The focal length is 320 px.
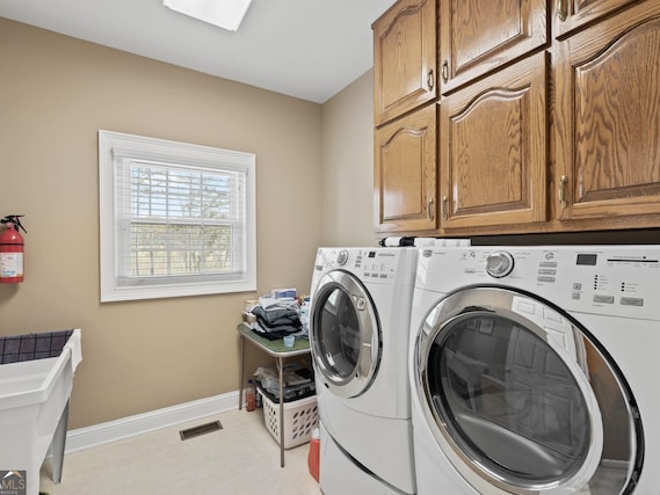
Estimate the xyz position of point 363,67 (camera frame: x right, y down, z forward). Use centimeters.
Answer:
(24, -131, 234)

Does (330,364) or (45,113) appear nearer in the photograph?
(330,364)

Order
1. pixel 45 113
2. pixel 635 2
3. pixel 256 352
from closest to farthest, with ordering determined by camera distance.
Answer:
pixel 635 2
pixel 45 113
pixel 256 352

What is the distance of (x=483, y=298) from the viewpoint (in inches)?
34.7

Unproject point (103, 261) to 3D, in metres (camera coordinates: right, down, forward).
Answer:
(-1.46, 0.09, 2.04)

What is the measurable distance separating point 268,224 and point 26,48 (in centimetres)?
180

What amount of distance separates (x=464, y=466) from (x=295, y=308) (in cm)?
151

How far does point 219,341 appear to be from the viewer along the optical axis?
245cm

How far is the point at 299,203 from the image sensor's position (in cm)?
282

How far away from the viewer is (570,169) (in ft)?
3.18

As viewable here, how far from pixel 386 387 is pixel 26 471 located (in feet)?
4.31

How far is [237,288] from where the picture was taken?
251 cm

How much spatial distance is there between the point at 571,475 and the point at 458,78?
4.36ft

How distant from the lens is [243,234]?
2556 millimetres

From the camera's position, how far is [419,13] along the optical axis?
1482 mm

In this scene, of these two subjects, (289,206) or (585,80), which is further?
(289,206)

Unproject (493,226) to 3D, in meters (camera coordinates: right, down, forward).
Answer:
(0.60, -0.08, 1.19)

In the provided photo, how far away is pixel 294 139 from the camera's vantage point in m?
2.79

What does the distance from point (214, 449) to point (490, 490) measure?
1718mm

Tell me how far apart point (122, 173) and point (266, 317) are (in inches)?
53.5

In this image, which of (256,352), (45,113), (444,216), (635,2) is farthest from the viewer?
(256,352)

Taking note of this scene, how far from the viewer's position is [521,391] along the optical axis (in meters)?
0.88
